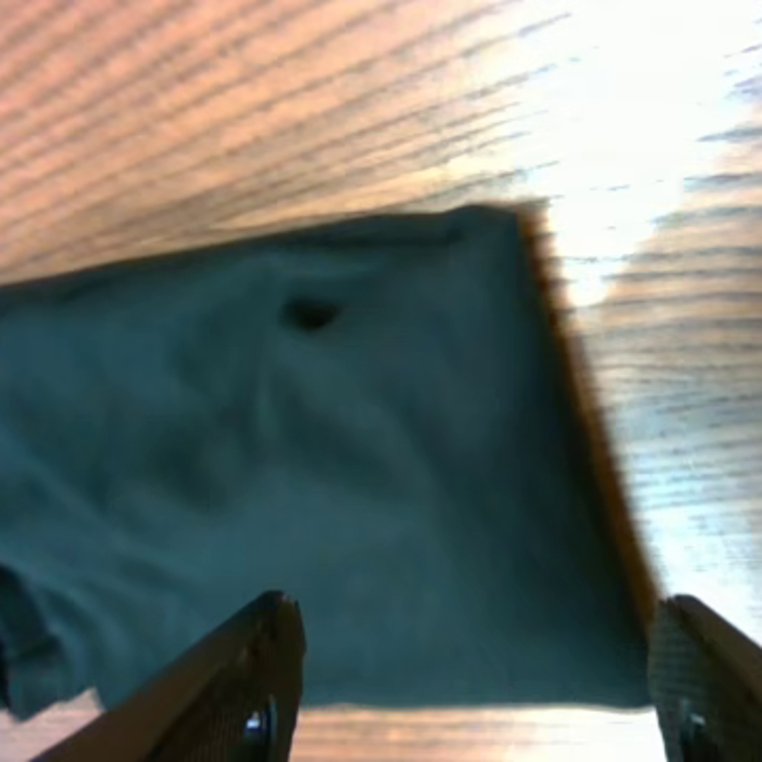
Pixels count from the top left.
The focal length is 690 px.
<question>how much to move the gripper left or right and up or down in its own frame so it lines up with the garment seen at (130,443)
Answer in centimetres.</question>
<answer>11.0 centimetres left, then 3.8 centimetres down</answer>
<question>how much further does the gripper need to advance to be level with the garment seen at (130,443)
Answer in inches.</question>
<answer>4.6 inches</answer>
